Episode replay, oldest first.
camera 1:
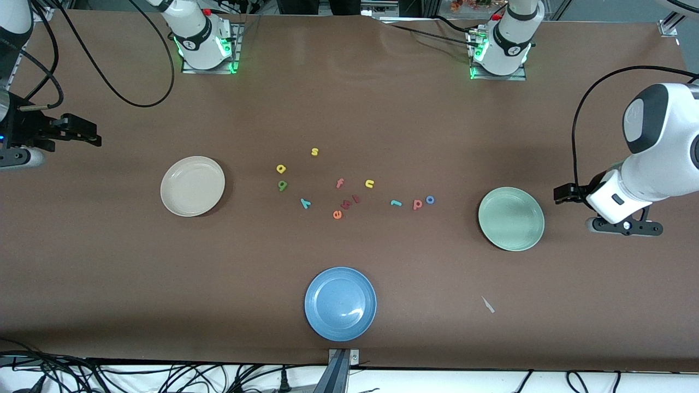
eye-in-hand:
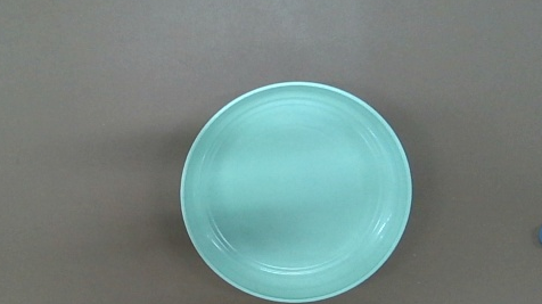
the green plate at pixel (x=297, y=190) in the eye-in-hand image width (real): 0.20 meters
